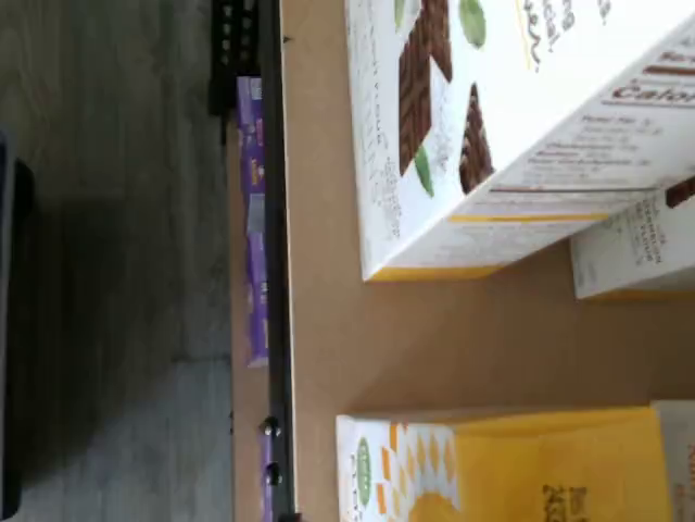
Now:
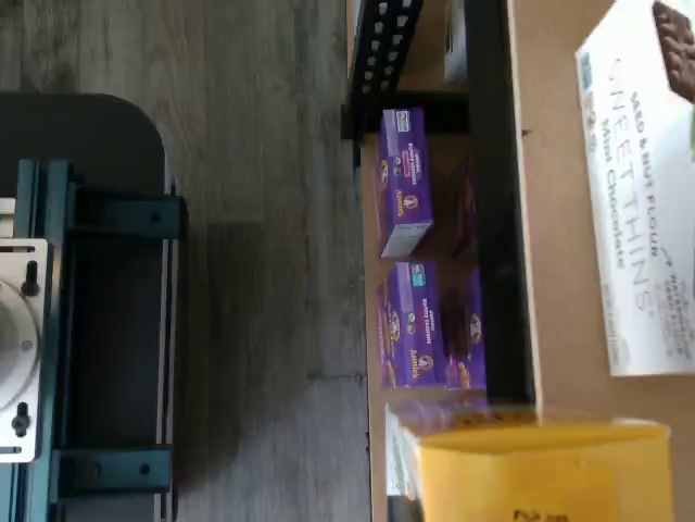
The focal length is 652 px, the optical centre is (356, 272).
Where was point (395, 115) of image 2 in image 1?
[249, 83]
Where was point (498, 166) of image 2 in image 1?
[272, 82]
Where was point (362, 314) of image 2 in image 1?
[229, 294]
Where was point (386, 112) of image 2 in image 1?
[239, 79]
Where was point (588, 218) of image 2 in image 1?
[347, 127]
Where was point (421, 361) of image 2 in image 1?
hidden
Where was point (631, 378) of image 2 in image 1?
[383, 283]
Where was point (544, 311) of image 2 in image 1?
[300, 217]
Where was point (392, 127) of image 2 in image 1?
[246, 95]
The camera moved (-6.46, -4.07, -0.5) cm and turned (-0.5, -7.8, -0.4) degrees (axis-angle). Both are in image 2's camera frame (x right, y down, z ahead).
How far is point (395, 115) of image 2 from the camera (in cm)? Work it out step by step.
Same point in image 1: (249, 83)
Lens distortion: small
Corrected for the turn = (249, 83) rotated by (0.5, 7.8, 0.4) degrees = (340, 79)
Shift in x = 340 - 395 = -55 px
Pixels from centre = 340 - 356 = -16 px
Depth = (focal length * move right - pixels from centre * move ahead) / shift = (652 * (-6.46) - (-16) * (-0.5)) / (-55) = (-4211.92 - 8) / (-55) = -4219.92 / (-55) = 76.7 cm
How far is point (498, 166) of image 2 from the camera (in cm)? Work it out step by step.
Same point in image 1: (272, 82)
Lens distortion: small
Corrected for the turn = (272, 82) rotated by (0.5, 7.8, 0.4) degrees = (362, 77)
Shift in x = 362 - 498 = -136 px
Pixels from centre = 362 - 356 = 6 px
Depth = (focal length * move right - pixels from centre * move ahead) / shift = (652 * (-6.46) - 6 * (-0.5)) / (-136) = (-4211.92 - (-3)) / (-136) = -4208.92 / (-136) = 30.9 cm
